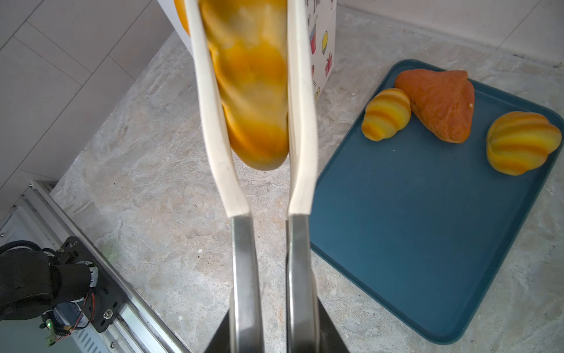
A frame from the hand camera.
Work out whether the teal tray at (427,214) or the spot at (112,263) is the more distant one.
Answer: The spot at (112,263)
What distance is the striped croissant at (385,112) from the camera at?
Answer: Approx. 32.2 cm
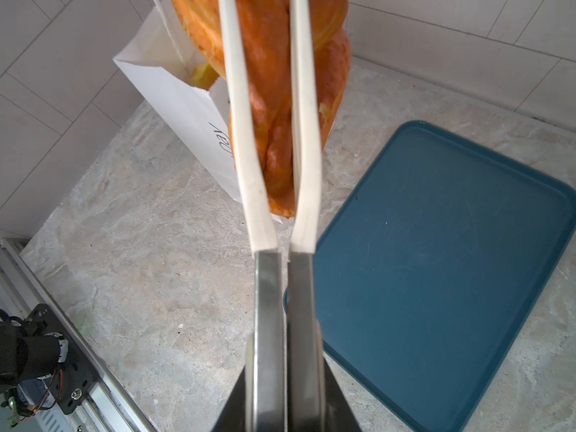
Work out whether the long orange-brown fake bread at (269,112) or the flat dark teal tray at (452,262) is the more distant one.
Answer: The flat dark teal tray
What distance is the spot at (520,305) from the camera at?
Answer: Approx. 32.2 cm
